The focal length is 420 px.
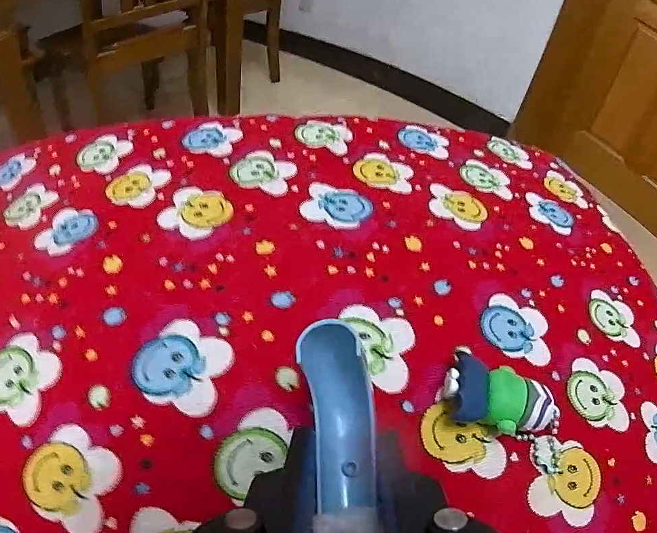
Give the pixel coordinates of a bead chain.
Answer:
(546, 454)

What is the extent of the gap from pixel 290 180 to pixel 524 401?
0.165m

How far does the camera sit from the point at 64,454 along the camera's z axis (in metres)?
0.114

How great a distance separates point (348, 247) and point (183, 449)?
0.117 m

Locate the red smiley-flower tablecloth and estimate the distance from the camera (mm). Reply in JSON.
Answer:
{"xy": [221, 292], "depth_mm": 171}

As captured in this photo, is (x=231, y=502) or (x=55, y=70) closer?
(x=231, y=502)

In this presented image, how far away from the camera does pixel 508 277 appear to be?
0.200 m

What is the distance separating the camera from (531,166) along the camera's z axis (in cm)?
29.0

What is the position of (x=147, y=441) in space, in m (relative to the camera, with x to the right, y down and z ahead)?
(-0.063, 0.057, 0.123)

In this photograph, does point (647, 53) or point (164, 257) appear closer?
point (164, 257)

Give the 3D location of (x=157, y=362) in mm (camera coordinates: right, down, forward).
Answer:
(-65, 34, 145)

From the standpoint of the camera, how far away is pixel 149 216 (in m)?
0.200

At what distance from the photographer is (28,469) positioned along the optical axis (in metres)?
0.107

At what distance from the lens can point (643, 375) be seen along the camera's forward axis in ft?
0.544

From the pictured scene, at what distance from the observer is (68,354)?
0.142 meters

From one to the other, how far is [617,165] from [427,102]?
0.830m

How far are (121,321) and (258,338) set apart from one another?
5.9 centimetres

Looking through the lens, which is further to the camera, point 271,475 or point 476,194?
point 476,194

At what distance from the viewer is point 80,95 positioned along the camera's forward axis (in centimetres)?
145.1
